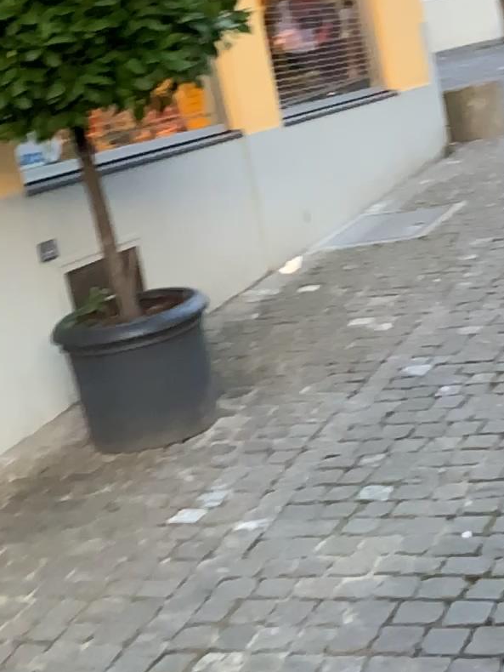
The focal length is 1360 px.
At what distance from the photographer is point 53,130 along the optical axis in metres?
4.37

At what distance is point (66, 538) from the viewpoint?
13.2ft

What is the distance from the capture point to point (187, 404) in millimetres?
4753

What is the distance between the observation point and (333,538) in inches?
143

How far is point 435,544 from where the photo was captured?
3446 millimetres

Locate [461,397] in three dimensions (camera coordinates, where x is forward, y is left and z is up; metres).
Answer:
(4.48, -0.68, -0.20)

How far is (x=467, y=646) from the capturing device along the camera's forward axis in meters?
2.92

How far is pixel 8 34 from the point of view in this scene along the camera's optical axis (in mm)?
4006

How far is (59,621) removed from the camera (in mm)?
3484

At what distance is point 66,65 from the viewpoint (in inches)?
162

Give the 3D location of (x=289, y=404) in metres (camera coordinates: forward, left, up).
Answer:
(4.84, -0.13, -0.24)
